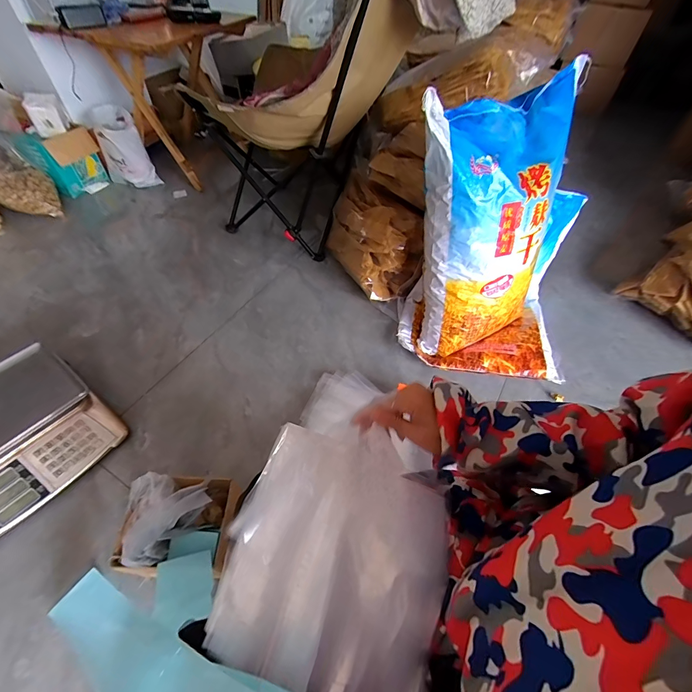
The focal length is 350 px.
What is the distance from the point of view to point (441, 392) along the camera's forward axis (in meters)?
0.357

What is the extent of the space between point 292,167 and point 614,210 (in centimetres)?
120.3

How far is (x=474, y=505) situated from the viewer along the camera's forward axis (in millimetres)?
399

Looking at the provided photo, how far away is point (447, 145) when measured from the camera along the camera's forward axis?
65.3 centimetres

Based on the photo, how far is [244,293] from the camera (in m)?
1.084

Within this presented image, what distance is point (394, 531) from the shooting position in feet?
1.187

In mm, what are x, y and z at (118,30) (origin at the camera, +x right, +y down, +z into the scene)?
(-745, -1036, 1139)

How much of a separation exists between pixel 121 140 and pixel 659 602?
1.715 meters

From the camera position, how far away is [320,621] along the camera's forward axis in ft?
1.059

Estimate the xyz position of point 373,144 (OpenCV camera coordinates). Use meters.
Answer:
(0.109, -0.791, 1.360)

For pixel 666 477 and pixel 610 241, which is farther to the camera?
pixel 610 241

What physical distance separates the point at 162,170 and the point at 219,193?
37.5 centimetres

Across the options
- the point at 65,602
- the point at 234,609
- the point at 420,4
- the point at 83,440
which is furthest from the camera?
the point at 83,440

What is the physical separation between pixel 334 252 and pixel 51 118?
43.03 inches

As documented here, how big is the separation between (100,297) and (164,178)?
66.1 centimetres

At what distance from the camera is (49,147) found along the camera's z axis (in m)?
1.236

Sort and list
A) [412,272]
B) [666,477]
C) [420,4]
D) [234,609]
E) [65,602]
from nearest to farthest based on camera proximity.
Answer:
[666,477] < [234,609] < [65,602] < [420,4] < [412,272]

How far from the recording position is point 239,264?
1.170 meters

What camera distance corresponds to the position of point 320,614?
12.78 inches

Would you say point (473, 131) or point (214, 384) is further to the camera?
point (214, 384)

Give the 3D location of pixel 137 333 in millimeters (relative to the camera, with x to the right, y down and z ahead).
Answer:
(-578, -36, 961)

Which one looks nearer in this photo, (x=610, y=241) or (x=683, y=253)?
(x=683, y=253)

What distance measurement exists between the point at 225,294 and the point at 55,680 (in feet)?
2.855
